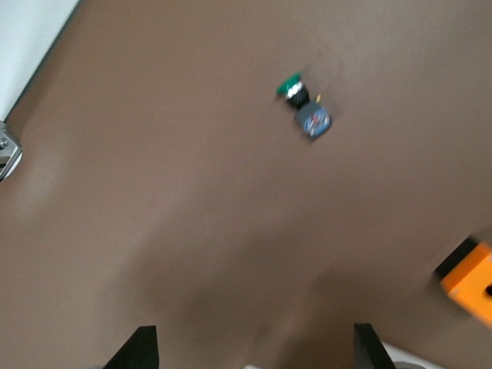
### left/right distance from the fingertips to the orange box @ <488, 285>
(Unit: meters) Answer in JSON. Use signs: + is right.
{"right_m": 0.277}

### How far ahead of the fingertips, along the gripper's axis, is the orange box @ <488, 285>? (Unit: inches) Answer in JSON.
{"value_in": 9.6}

